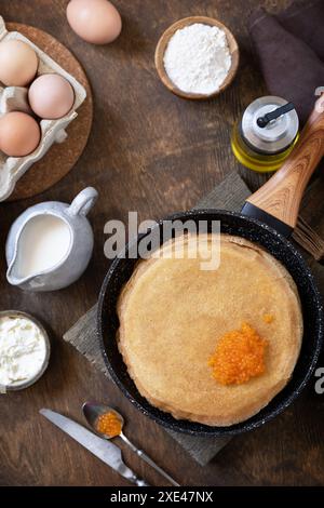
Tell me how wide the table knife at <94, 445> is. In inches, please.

0.7

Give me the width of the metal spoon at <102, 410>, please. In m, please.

0.025

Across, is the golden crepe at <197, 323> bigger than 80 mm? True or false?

True.

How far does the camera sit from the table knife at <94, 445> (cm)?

105.5

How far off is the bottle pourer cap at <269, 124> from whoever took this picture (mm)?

1001

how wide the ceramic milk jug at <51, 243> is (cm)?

8.7

